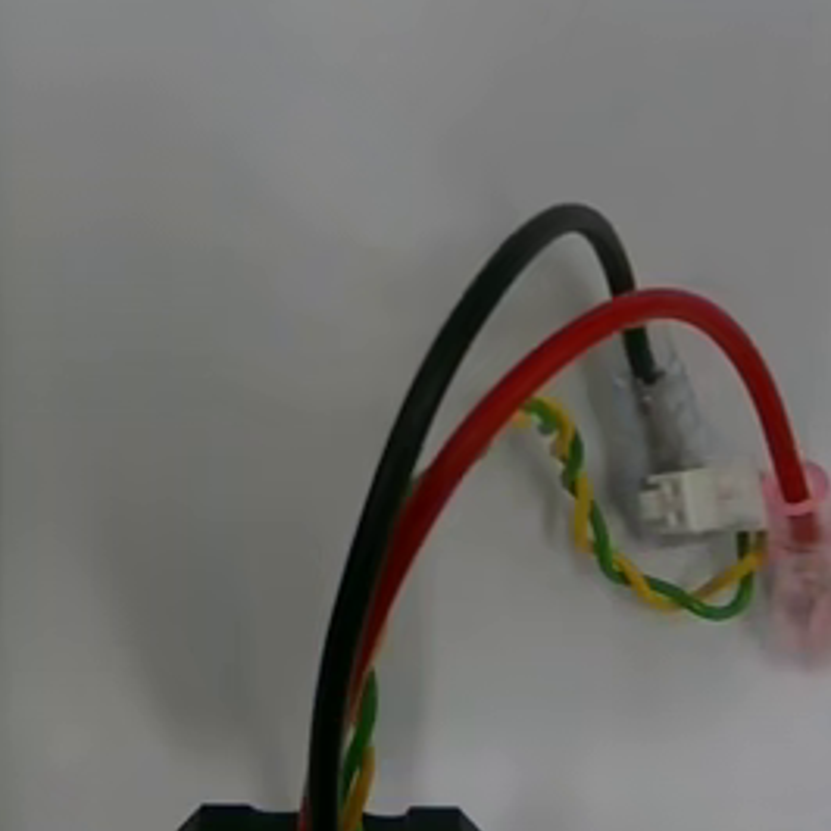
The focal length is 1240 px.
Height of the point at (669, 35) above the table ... 0.0 cm
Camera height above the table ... 9.5 cm
